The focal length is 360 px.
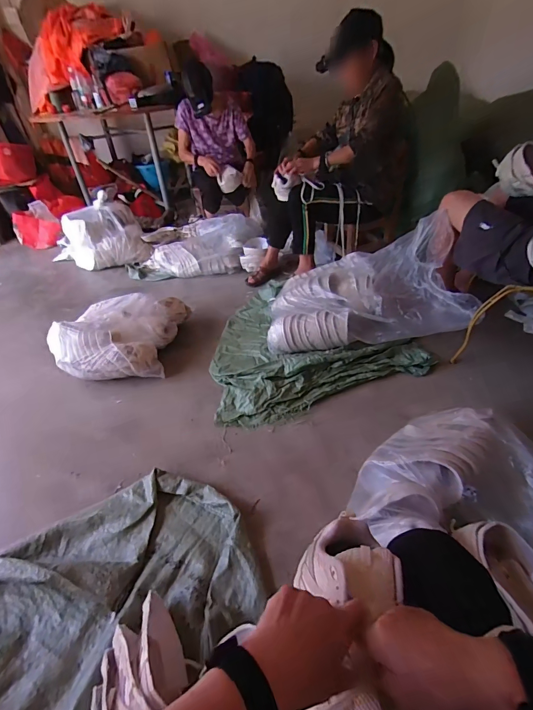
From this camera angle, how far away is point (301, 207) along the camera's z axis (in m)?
1.675

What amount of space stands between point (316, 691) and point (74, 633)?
696 millimetres

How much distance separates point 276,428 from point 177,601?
0.537 m

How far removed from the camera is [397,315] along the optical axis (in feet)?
4.397

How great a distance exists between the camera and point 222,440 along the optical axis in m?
1.134

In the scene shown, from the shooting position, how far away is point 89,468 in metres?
1.098

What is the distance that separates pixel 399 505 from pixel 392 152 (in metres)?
1.649

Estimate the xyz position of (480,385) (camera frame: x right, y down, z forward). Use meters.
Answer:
(0.790, 0.114, 1.310)

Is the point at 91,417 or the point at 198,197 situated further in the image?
the point at 198,197

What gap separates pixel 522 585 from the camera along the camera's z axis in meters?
0.721

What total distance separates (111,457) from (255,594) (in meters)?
0.608

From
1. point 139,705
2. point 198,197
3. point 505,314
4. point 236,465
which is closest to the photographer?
point 139,705

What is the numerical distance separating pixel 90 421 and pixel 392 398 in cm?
106.5

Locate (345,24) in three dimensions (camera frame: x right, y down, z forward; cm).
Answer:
(32.7, -136.8, 146.5)

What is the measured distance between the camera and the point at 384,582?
40.8 cm

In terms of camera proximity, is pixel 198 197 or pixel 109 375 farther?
pixel 198 197

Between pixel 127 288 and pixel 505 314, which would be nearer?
pixel 505 314

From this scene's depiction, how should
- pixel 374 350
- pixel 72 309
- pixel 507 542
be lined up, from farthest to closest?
pixel 72 309 → pixel 374 350 → pixel 507 542

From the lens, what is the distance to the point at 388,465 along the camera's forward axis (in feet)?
3.039

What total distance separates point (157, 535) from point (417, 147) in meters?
1.924

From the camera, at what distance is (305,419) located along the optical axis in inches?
46.63

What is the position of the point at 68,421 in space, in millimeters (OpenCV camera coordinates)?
(-683, 230, 1225)

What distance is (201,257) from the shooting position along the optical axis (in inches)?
85.20
